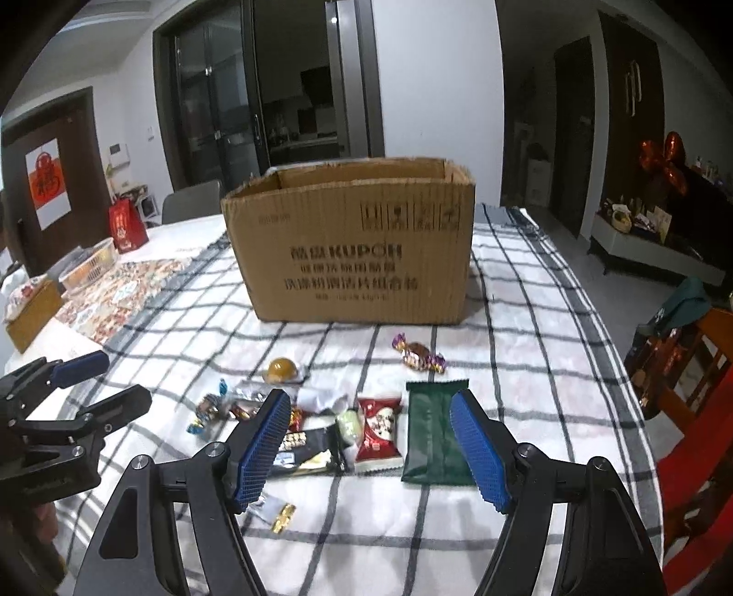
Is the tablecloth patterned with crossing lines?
Yes, the tablecloth has a pattern of crossing dark lines.
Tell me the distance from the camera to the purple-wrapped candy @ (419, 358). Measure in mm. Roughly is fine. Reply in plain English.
The camera is separated from the purple-wrapped candy @ (419, 358) by 248 mm.
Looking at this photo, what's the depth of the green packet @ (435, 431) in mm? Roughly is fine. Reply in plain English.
The distance from the camera to the green packet @ (435, 431) is 190 mm.
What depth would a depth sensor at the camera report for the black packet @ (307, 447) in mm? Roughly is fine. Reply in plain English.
The camera sees the black packet @ (307, 447) at a depth of 187 mm.
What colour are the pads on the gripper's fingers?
The pads on the gripper's fingers are blue.
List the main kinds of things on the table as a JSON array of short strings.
["cardboard box", "wrapped candies", "snack packets", "tablecloth", "red bag"]
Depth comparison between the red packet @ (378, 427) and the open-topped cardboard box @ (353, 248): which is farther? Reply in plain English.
Comparing the red packet @ (378, 427) with the open-topped cardboard box @ (353, 248), the object at greater depth is the open-topped cardboard box.
